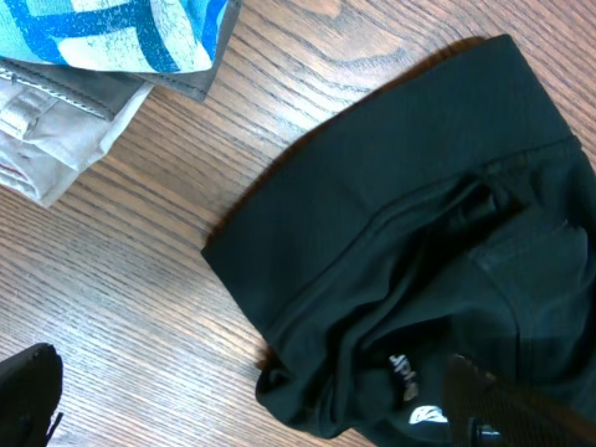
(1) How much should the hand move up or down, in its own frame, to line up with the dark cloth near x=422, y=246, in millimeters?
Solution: 32 mm down
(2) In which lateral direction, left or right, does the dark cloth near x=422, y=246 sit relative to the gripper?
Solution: right
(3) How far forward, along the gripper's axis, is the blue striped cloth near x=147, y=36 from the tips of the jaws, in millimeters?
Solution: 56 mm
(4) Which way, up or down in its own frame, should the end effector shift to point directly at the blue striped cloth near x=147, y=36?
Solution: up
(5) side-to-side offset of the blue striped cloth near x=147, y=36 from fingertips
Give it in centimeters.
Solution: 3 cm to the left
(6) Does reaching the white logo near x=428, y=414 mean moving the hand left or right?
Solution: right
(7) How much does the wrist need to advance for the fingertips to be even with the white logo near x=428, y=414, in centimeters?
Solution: 7 cm
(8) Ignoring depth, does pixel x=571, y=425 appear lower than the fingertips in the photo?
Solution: yes
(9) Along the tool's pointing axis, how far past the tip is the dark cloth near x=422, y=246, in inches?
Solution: 5 in
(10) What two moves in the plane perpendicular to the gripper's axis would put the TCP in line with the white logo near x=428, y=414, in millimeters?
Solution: 88 mm to the right, then 102 mm down
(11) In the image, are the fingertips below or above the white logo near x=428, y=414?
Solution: above
